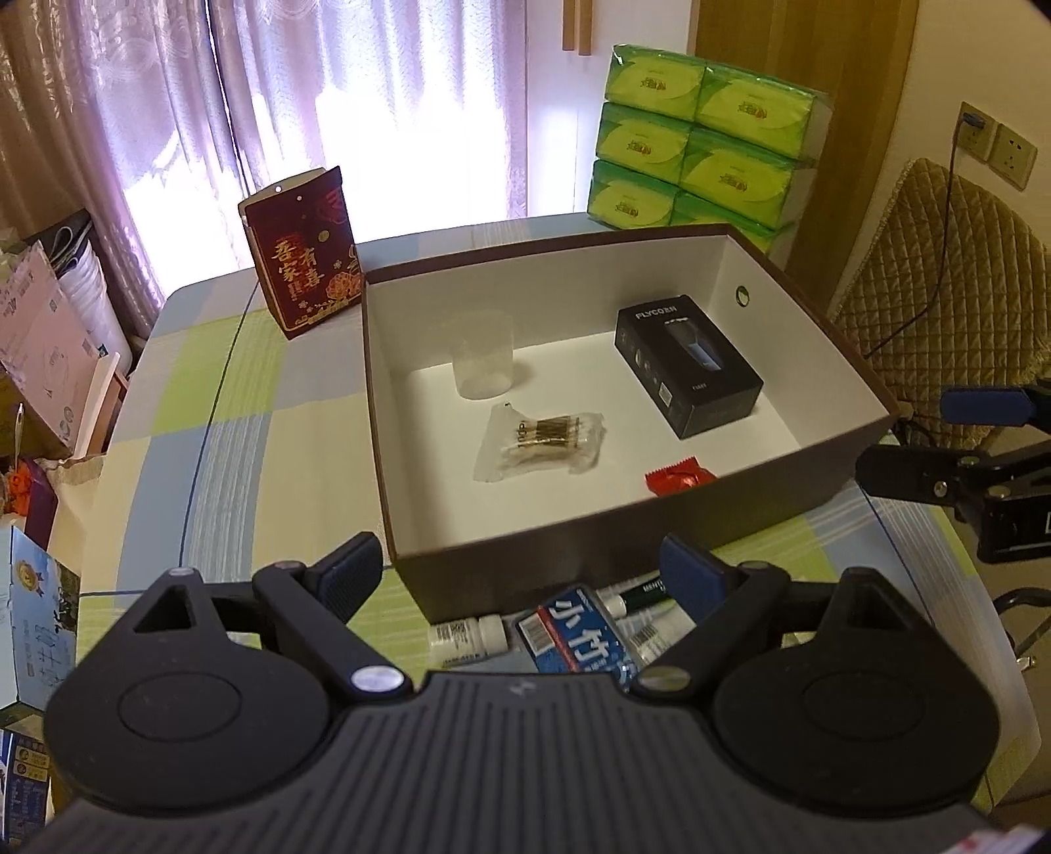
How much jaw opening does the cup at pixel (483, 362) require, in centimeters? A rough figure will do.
Somewhere near 5 cm.
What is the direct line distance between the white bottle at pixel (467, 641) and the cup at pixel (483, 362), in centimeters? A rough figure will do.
Somewhere around 22 cm.
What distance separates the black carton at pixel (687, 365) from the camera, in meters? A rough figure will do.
Close to 0.39 m.
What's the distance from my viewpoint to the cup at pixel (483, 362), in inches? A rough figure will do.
Maybe 16 in.
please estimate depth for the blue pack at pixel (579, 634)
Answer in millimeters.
I'd say 262 mm.
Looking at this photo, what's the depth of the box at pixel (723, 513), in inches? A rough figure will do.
Close to 11 in.
